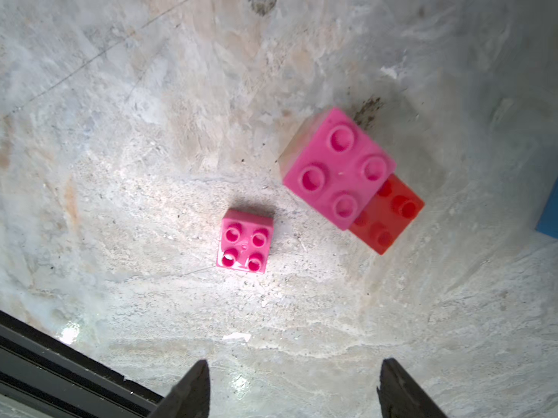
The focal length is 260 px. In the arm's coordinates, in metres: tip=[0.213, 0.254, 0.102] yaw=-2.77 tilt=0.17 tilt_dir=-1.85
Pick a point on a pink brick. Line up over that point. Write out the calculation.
Pink brick: pixel (336, 167)
Going straight down, the gripper lands at: (279, 254)
Error right in the image ≈ 0.018 m
Error up in the image ≈ 0.067 m
Image right, in the arm's axes = (cos(yaw), sin(yaw)) = (cos(-2.77), sin(-2.77)) = (-0.932, -0.363)
Image up, in the arm's axes = (-sin(yaw), cos(yaw)) = (0.363, -0.932)
Move = error right · image right + error up · image up = 0.018 · (-0.932, -0.363) + 0.067 · (0.363, -0.932) = (0.008, -0.069) m
New position = tip + move = (0.213, 0.254) + (0.008, -0.069) = (0.221, 0.185) m
Length of the move = √(0.008² + (-0.069)²) = 0.069 m
Lined up before moving (within 0.02 m)? 0.069 ≥ 0.02, so no
